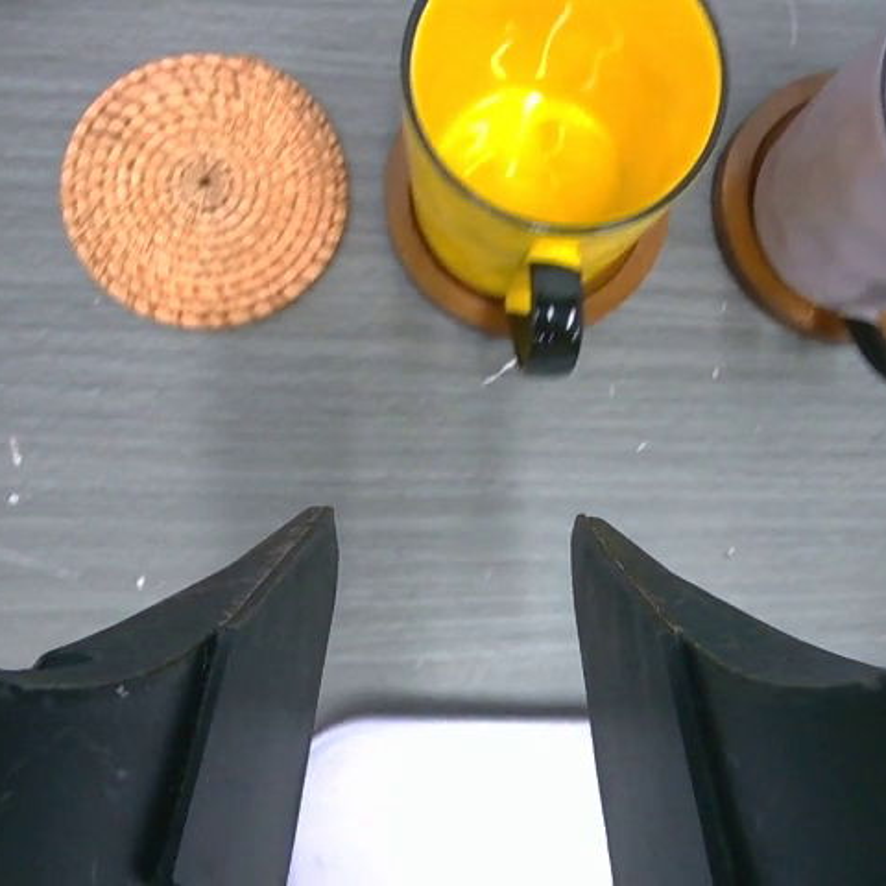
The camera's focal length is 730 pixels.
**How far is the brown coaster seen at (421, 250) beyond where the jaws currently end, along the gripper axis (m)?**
0.145 meters from the fingertips.

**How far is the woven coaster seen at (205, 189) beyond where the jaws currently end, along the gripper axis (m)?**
0.164 meters from the fingertips.

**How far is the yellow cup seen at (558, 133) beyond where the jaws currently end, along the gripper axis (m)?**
0.178 meters from the fingertips.

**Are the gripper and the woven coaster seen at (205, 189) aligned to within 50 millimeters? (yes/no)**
No.

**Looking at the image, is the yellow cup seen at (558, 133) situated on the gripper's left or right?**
My answer: right.

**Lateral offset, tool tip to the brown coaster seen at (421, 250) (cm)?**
From here, 1.3 centimeters to the left.

